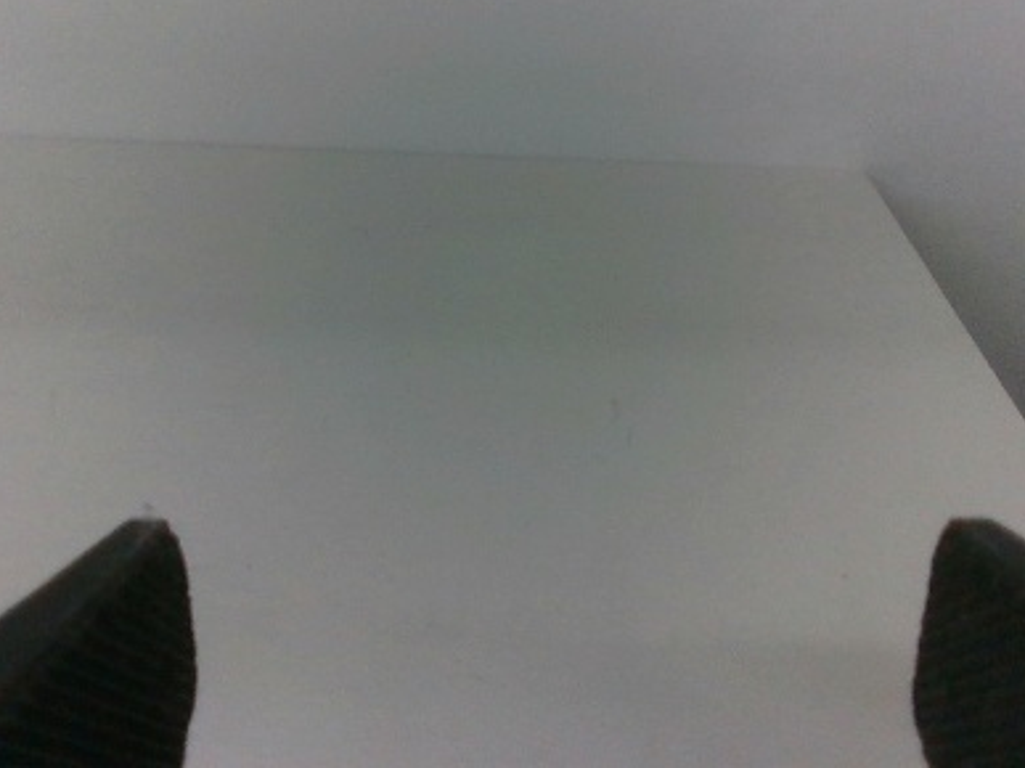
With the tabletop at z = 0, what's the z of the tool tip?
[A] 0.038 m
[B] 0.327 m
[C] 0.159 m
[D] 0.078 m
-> C
